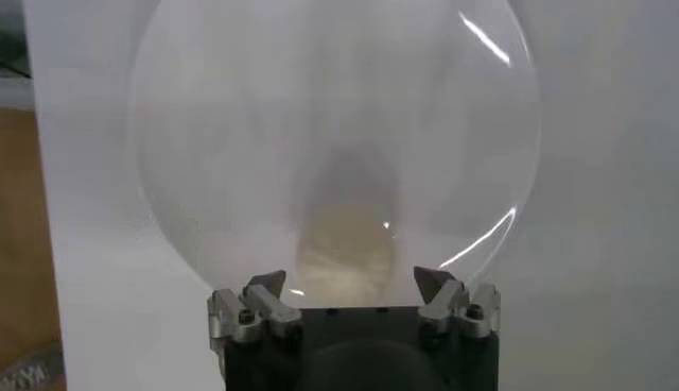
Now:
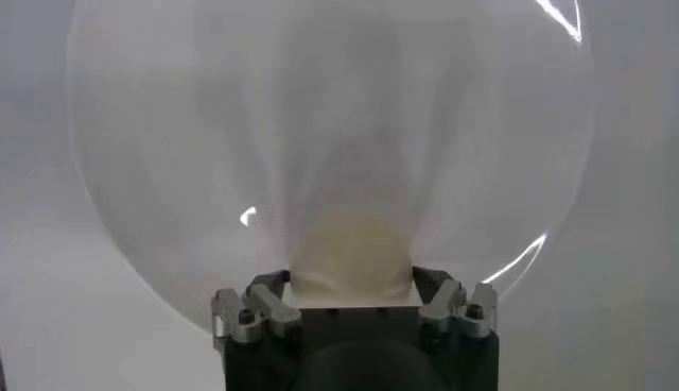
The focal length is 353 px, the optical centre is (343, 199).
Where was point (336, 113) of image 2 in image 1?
[335, 125]
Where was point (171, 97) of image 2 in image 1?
[203, 111]
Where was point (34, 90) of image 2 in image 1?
[95, 106]
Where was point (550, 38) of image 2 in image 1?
[508, 67]
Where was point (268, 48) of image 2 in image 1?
[281, 73]
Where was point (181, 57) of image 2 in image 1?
[212, 80]
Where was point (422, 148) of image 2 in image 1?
[405, 154]
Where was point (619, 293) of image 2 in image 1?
[577, 281]
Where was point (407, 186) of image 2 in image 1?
[393, 186]
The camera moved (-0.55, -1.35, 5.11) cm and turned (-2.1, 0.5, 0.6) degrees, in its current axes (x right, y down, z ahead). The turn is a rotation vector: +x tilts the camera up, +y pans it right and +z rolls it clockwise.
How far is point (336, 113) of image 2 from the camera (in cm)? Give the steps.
Same point in image 1: (335, 125)
Lens distortion: small
With the camera's turn undone = (335, 125) rotated by (2.1, -0.5, -0.6) degrees = (331, 111)
Parallax in x = 331 - 336 = -5 px, too small to triangulate
Estimated depth ~ 23.3 cm
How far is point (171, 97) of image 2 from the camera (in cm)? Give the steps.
Same point in image 1: (203, 111)
Lens distortion: small
With the camera's turn undone = (203, 111) rotated by (2.1, -0.5, -0.6) degrees = (197, 98)
Parallax in x = 197 - 171 = 26 px
Pixels from centre = 197 - 343 = -146 px
Depth = (focal length * move right - pixels from centre * move ahead) / parallax = (353 * (-0.55) - (-146) * 5.11) / 26 = (-194.15 - (-746.06)) / 26 = 551.91 / 26 = 21.2 cm
